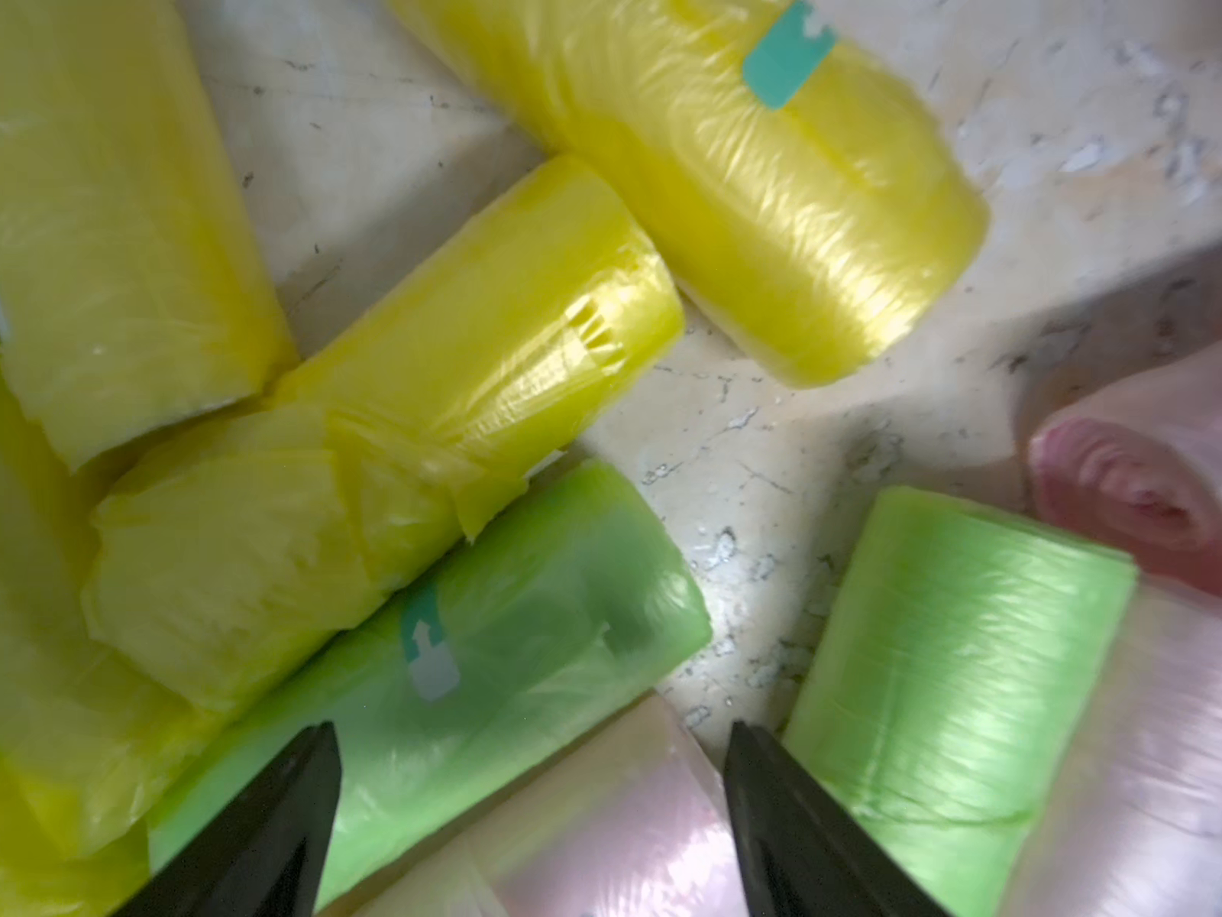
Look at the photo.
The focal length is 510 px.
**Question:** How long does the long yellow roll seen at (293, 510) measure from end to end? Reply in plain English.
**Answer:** Based on the photo, the length of the long yellow roll seen at (293, 510) is estimated at 12.6 cm.

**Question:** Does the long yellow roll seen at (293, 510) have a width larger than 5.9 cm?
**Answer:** No

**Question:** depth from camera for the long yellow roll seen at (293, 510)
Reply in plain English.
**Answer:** The camera sees the long yellow roll seen at (293, 510) at a depth of 9.7 cm.

